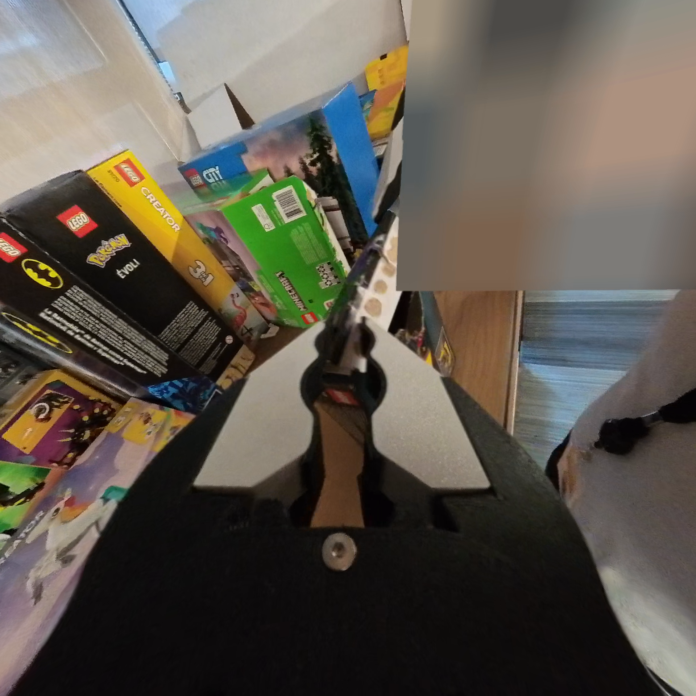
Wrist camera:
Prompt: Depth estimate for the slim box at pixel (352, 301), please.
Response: 14.6 cm.

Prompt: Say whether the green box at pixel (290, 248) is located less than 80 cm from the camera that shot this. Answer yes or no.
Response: Yes.

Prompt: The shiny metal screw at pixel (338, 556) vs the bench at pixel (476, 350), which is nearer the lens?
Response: The shiny metal screw.

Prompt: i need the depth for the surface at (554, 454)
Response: 42.3 cm.

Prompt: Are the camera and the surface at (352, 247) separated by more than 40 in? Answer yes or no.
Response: No.

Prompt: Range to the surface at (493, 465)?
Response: 6.8 cm.

